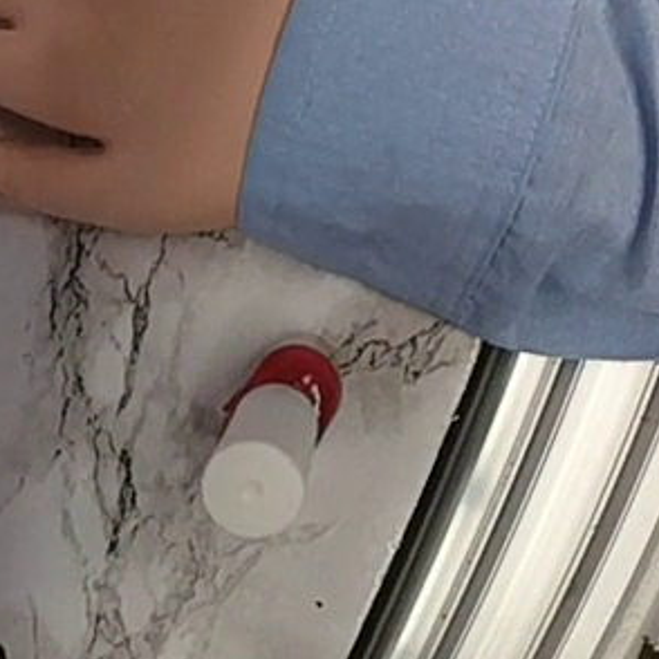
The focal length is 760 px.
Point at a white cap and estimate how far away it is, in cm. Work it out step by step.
Location: (252, 480)
Opposite edges: (222, 440), (304, 481)
Size in pixels = sqrt((304 - 222)**2 + (481 - 440)**2) = 92 px
Physical size ~ 1.3 cm
Depth = focal length * physical size / size in pixels = 760 * 1.3 / 92 = 10.7 cm
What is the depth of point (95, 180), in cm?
16.6
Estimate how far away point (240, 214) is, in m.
0.17
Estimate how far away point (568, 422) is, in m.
0.19
